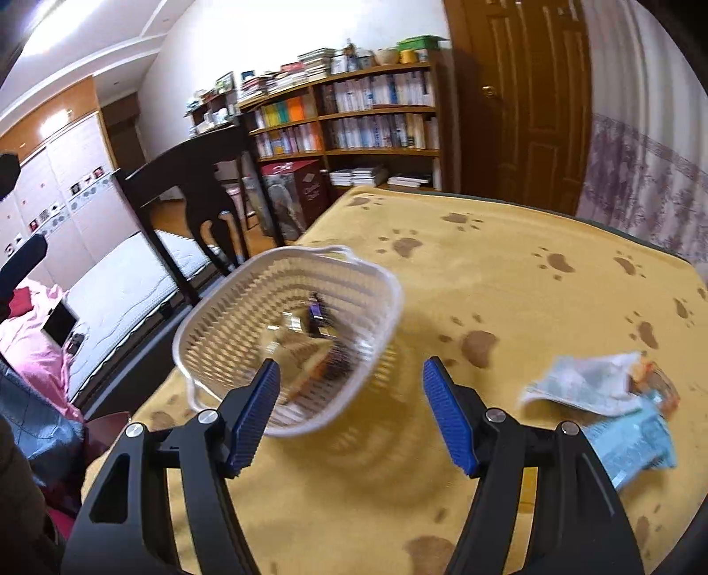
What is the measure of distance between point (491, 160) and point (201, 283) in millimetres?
1759

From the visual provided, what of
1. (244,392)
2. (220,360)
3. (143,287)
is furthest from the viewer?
(143,287)

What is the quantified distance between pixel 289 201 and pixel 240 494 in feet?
5.945

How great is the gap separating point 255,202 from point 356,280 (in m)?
1.955

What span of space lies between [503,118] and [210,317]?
1.691 meters

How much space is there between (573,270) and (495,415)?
1.115ft

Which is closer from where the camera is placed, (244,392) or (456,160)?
(244,392)

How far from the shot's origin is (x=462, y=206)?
43.0cm

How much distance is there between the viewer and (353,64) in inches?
47.90

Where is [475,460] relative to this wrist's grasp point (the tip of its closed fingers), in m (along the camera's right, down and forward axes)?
(0.034, 0.011, -0.069)

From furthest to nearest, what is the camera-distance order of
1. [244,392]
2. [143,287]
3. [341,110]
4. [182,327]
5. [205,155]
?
[341,110] → [143,287] → [205,155] → [182,327] → [244,392]

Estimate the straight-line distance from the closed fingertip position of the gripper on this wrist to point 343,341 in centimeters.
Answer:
13.3

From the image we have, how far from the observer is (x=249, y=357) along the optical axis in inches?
10.17

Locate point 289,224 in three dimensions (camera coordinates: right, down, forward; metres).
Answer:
(-0.457, -0.495, 1.917)

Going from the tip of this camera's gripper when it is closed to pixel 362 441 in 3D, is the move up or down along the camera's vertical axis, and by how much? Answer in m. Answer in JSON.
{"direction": "down", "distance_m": 0.084}

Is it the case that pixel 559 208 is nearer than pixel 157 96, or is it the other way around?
pixel 559 208

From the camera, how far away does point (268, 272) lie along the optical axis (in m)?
0.279

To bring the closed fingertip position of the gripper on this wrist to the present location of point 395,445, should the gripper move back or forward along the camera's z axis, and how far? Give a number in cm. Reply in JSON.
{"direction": "forward", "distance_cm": 6.0}

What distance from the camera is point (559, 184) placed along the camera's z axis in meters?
1.171

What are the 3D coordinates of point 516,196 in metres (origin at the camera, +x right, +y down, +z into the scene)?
(1.028, -0.597, 1.403)

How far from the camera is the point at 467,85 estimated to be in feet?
3.668

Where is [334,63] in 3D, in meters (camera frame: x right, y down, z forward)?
(-0.105, -1.418, 1.244)

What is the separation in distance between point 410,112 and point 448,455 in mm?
1597

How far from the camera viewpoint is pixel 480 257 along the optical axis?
32.9 cm

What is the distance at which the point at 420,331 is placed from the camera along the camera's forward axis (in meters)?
0.265

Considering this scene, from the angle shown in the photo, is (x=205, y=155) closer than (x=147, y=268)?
Yes

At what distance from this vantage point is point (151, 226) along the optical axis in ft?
1.655
